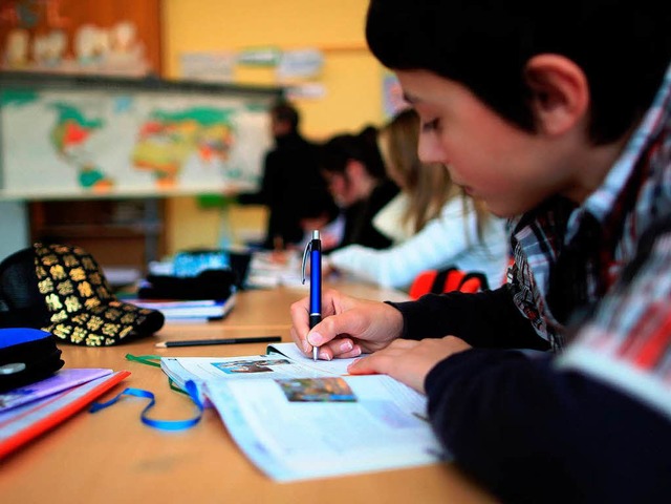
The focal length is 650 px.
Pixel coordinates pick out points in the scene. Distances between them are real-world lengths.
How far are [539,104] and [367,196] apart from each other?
2317 mm

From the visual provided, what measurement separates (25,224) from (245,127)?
61.5 inches

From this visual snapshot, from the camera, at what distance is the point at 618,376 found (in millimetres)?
405

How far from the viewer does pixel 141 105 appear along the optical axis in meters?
4.16

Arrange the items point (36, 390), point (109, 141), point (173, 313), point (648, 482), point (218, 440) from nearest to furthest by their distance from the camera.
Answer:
point (648, 482)
point (218, 440)
point (36, 390)
point (173, 313)
point (109, 141)

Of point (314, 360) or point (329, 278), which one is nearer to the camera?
point (314, 360)

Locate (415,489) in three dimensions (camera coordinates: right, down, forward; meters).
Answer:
(0.06, 0.18, 0.49)

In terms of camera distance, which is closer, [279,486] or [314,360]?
[279,486]

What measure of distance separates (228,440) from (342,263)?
4.87ft

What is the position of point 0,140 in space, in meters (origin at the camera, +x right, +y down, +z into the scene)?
(-2.02, -0.67, 3.93)

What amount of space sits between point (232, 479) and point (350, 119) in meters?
4.49

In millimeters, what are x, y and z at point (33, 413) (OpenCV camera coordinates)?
(-295, 157, 635)

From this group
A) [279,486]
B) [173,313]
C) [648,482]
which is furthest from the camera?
[173,313]

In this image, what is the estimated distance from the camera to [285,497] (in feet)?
1.56

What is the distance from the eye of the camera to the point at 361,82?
4.82m

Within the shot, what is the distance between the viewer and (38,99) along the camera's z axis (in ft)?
12.9

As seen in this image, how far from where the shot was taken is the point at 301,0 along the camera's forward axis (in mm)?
4805

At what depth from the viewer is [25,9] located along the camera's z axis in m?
4.46

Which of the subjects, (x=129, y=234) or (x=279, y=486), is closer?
(x=279, y=486)

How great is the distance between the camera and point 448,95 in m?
0.59

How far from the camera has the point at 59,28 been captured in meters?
4.52

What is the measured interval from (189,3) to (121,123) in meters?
1.18

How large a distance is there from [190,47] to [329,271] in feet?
10.3
